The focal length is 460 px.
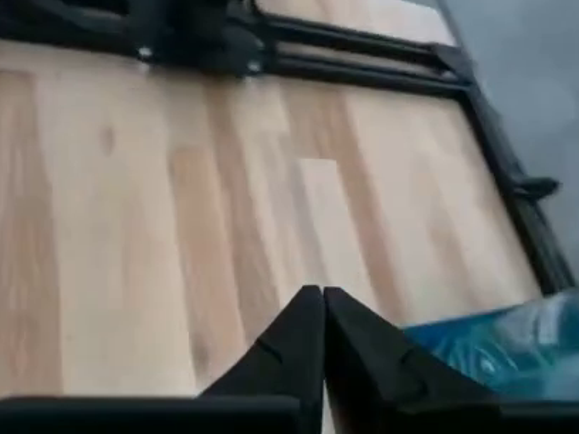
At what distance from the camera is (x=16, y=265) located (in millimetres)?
317

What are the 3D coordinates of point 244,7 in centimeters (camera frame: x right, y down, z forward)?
(-4.6, -21.3, 47.3)

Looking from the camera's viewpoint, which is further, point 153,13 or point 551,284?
point 551,284

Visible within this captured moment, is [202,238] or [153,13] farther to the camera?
[153,13]

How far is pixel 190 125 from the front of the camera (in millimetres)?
434

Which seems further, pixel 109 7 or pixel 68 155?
pixel 109 7

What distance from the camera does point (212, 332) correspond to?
0.352 metres

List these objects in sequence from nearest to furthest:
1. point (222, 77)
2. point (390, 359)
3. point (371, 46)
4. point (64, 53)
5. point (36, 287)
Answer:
point (390, 359) < point (36, 287) < point (64, 53) < point (222, 77) < point (371, 46)

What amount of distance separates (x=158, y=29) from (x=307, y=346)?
42.6cm

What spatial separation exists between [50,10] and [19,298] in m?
0.249

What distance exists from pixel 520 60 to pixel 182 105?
2.739m

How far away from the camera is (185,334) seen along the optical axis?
34.3 centimetres

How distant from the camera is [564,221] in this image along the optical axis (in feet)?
6.941

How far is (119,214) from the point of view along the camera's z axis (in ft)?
1.198

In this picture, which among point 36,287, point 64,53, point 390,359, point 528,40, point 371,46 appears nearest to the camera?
point 390,359

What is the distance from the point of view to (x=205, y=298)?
0.362 m

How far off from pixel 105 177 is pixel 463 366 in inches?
12.92

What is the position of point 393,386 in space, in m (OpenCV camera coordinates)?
(0.014, 0.023, 0.062)

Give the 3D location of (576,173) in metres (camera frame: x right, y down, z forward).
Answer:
(1.446, -0.217, 2.349)

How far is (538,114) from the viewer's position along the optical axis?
8.080ft

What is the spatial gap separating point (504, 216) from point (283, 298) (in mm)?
324

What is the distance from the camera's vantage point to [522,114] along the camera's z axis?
239.7 centimetres

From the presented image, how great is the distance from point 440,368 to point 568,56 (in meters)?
3.492
